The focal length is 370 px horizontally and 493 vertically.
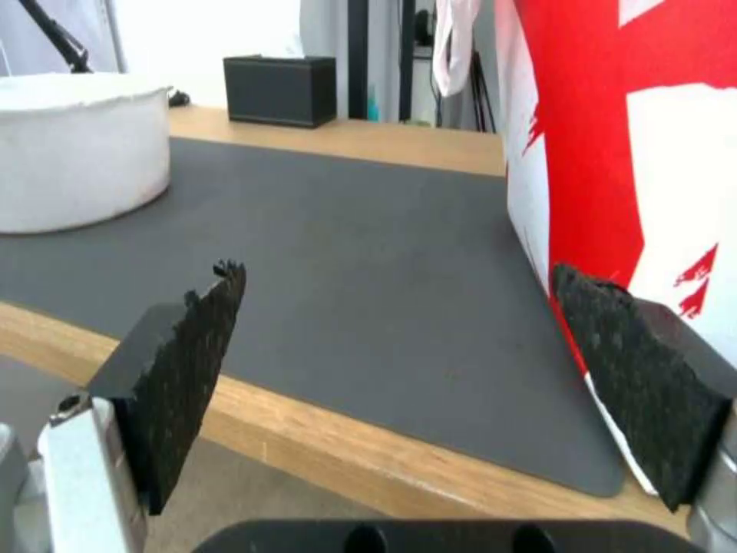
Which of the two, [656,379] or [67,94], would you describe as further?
[67,94]

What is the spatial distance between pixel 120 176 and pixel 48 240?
0.08 m

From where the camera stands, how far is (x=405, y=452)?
0.625 feet

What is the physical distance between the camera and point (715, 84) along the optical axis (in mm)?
132

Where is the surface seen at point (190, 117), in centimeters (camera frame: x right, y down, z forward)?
(-39.6, -26.1, 82.1)

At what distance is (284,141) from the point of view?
0.66 m

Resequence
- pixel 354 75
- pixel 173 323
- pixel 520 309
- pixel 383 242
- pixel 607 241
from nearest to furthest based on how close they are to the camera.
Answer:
pixel 173 323 < pixel 607 241 < pixel 520 309 < pixel 383 242 < pixel 354 75

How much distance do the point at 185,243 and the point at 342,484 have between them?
25.3cm

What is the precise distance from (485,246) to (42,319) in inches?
14.29

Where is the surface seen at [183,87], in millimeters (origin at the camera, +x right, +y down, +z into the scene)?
(-484, -365, 964)

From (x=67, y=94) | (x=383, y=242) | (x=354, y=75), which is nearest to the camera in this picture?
(x=383, y=242)

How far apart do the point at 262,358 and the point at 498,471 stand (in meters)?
0.15

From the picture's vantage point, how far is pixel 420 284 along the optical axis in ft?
1.00

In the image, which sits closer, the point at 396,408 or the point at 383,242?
the point at 396,408

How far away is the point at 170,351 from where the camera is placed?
9.2cm

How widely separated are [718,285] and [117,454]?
0.645ft

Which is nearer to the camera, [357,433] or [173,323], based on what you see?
[173,323]

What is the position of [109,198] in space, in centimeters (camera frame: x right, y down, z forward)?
(-26.8, -5.9, 38.2)

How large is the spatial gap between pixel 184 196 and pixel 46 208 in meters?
0.13

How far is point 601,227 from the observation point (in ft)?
0.58

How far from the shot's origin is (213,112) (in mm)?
870

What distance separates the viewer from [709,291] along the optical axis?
14.2cm

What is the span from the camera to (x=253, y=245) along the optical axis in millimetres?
357
